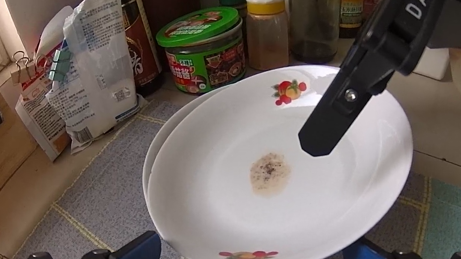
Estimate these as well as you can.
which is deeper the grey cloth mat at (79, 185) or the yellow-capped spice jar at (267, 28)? The yellow-capped spice jar.
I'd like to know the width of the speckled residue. 2.9 cm.
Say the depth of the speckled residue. 18.9 cm.
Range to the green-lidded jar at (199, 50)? 28.0 cm.
